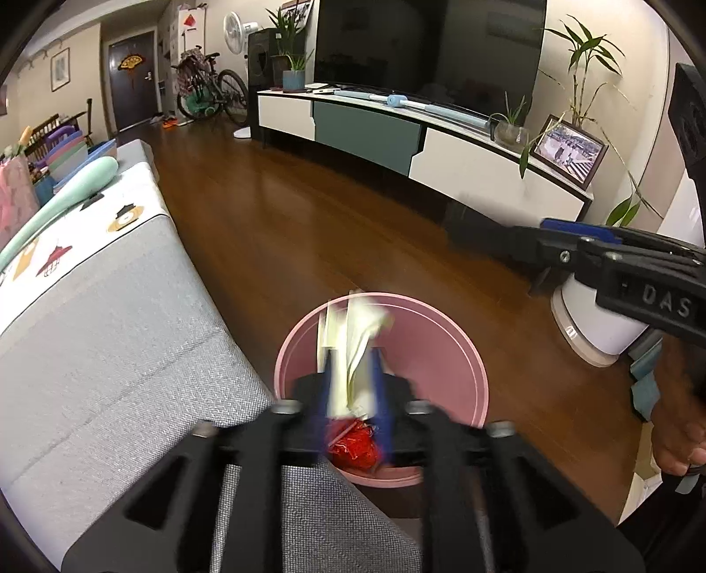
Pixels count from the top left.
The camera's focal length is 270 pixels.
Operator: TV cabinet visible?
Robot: Yes.
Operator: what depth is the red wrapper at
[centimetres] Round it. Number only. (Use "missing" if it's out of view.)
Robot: 38
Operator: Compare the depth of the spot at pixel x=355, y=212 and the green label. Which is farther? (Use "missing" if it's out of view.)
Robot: missing
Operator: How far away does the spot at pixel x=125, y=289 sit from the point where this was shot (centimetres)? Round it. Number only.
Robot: 17
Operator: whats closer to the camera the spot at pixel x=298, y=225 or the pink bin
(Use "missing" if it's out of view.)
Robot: pink bin
